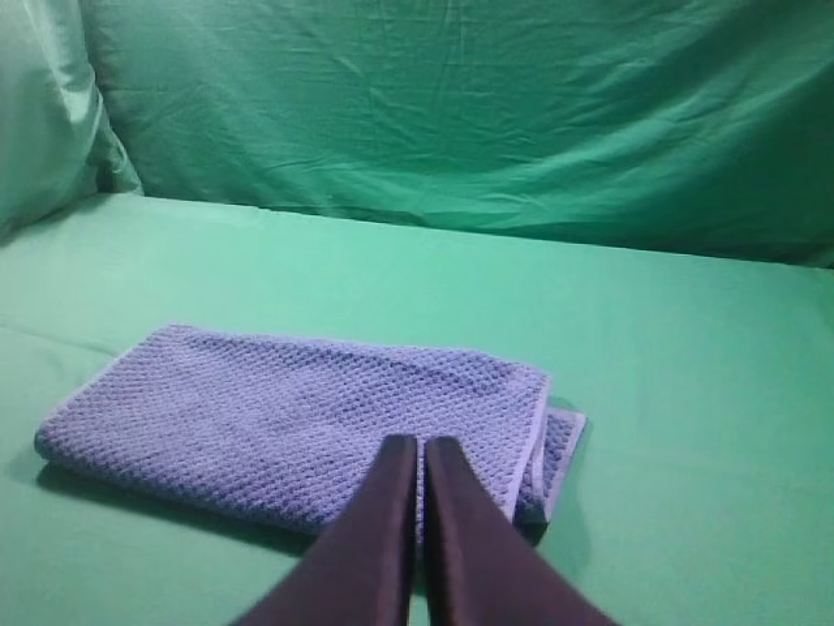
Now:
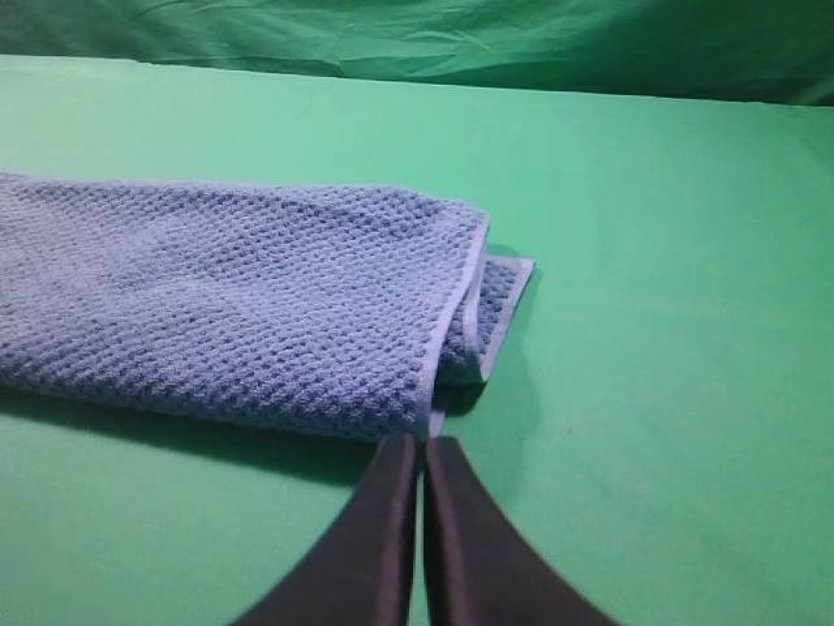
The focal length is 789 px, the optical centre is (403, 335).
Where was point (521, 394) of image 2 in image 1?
[575, 530]
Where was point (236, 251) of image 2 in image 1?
[357, 401]
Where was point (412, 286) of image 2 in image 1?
[492, 439]
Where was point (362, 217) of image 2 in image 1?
[452, 376]
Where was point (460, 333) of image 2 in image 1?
[530, 484]
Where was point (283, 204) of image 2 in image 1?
[391, 363]
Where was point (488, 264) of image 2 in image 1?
[549, 417]
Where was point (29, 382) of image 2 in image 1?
[217, 506]
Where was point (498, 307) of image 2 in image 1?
[558, 456]
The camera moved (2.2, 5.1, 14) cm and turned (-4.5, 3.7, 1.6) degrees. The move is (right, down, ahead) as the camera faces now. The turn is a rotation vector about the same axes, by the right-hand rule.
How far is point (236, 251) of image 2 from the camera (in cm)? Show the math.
Match in image 1: (357, 401)
Lens distortion: small
Without the rotation = (357, 401) rotated by (4.5, -3.7, -1.6) degrees = (307, 341)
Disparity in y = 341 − 251 = 90 px
Pixels from centre = 341 − 335 = 6 px
Depth = (focal length × move down − pixels from centre × move ahead) / disparity = (789 × 5.1 − 6 × 14) / 90 = (4023.9 − 84) / 90 = 3939.9 / 90 = 43.8 cm
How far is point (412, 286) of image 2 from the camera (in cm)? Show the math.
Match in image 1: (492, 439)
Lens distortion: small
Without the rotation = (492, 439) rotated by (4.5, -3.7, -1.6) degrees = (442, 374)
Disparity in y = 374 − 286 = 88 px
Pixels from centre = 374 − 335 = 39 px
Depth = (focal length × move down − pixels from centre × move ahead) / disparity = (789 × 5.1 − 39 × 14) / 88 = (4023.9 − 546) / 88 = 3477.9 / 88 = 39.5 cm
